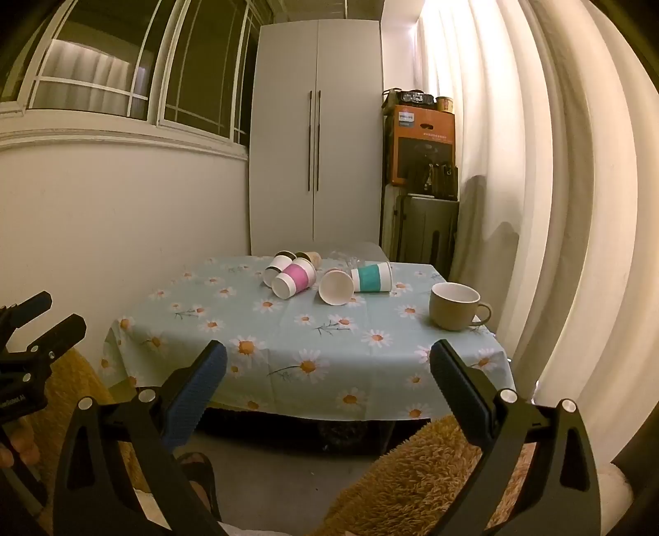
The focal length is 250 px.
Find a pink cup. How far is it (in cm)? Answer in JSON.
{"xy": [296, 278], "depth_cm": 56.4}
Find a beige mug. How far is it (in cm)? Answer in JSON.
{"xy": [454, 302], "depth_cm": 40.1}
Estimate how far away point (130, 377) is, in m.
0.411
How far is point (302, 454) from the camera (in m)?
0.565
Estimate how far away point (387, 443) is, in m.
0.517
